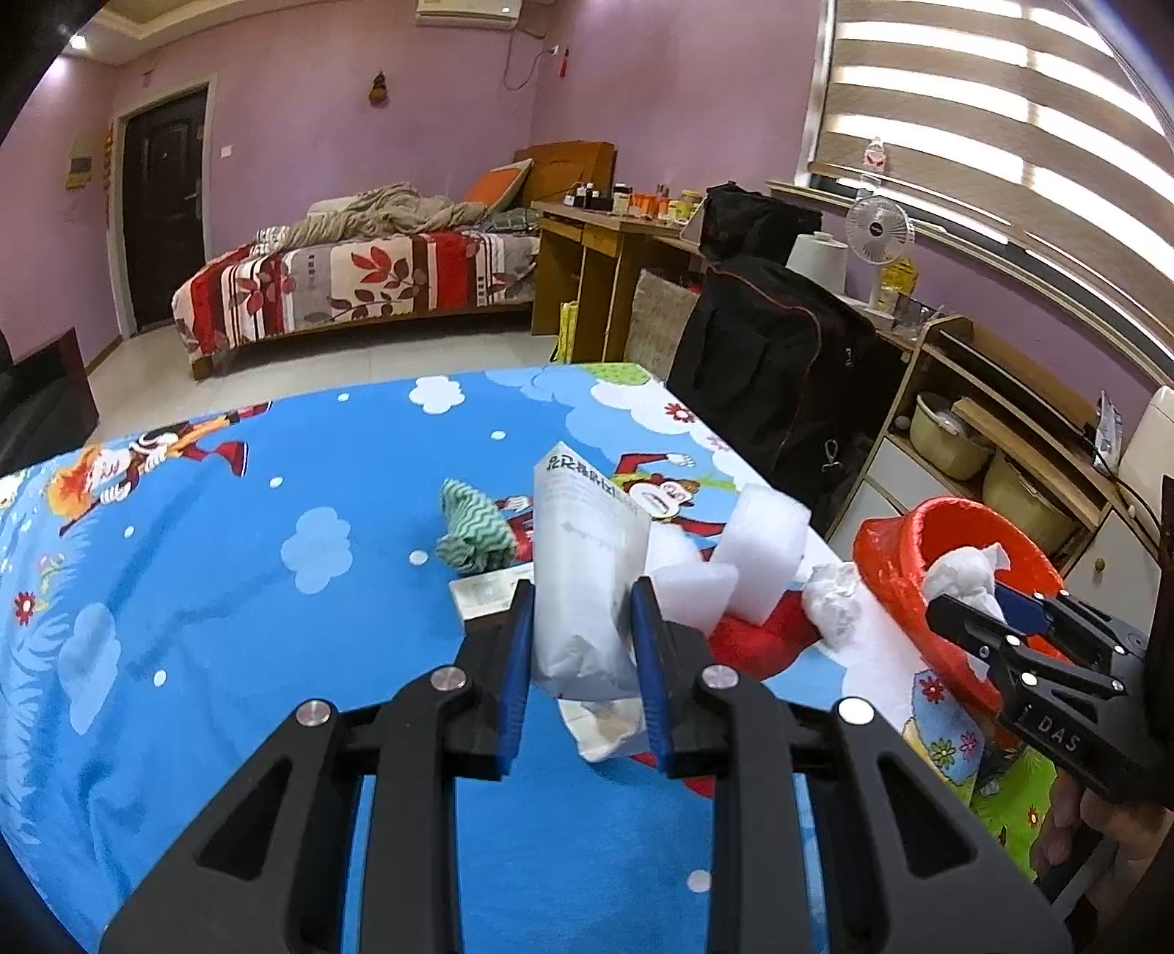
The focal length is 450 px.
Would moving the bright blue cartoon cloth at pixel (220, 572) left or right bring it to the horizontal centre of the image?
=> right
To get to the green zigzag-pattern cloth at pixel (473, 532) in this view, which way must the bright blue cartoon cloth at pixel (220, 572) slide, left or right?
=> right
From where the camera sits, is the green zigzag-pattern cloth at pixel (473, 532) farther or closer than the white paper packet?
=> farther
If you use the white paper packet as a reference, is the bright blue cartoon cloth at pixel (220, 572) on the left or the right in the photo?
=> left
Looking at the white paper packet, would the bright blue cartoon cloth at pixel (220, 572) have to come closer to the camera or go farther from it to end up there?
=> closer
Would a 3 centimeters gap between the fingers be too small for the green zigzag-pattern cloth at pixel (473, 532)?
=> yes
